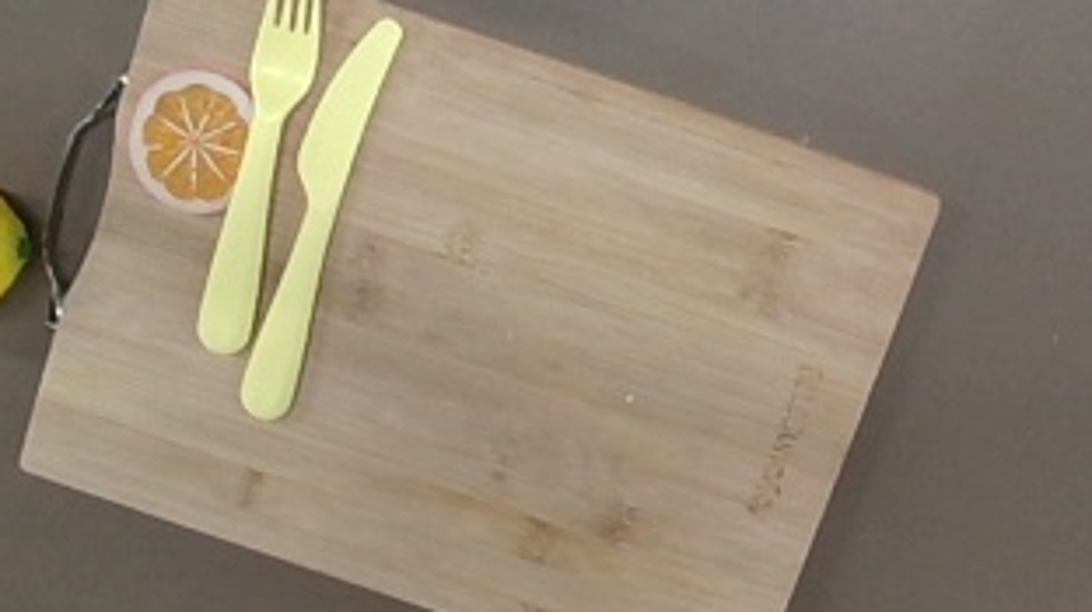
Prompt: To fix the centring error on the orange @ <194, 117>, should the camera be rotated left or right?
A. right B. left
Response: B

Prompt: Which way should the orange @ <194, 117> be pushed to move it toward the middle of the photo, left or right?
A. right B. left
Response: A

